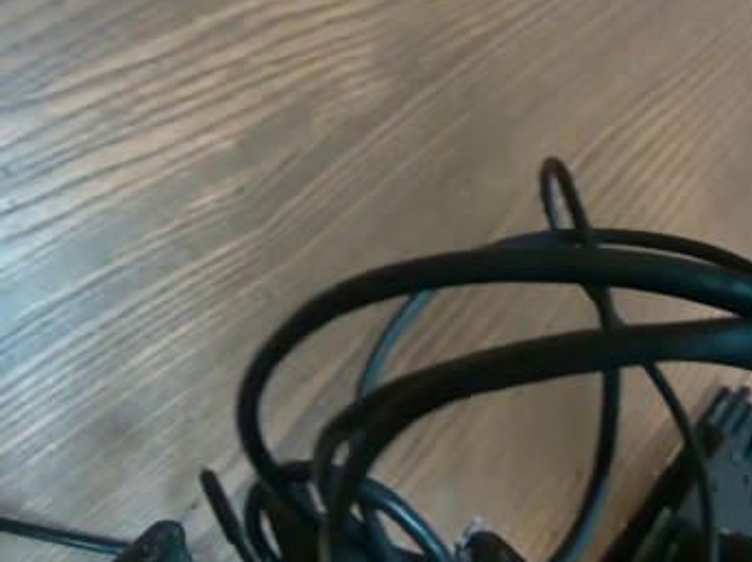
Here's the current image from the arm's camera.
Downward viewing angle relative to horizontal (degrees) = 54 deg
